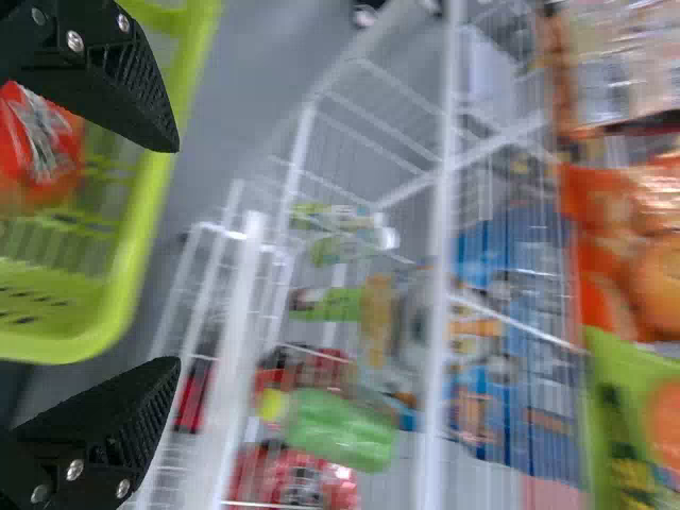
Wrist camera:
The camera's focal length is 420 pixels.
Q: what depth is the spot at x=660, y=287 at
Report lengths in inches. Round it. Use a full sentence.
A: In this image, the depth of the spot at x=660, y=287 is roughly 12 in.
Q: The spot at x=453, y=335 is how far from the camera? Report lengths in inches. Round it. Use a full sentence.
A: Along the camera's viewing axis, the spot at x=453, y=335 is 17 in out.
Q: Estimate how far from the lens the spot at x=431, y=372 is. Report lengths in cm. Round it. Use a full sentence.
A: The range from the camera to the spot at x=431, y=372 is 23 cm.
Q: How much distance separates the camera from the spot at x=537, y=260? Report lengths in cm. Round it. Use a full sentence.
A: The depth of the spot at x=537, y=260 is 39 cm.
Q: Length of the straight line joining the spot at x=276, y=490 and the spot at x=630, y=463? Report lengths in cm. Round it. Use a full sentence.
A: Taking depth into account, the spot at x=276, y=490 and the spot at x=630, y=463 are 39 cm apart.
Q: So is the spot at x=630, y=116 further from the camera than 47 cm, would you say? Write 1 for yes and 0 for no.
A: 0
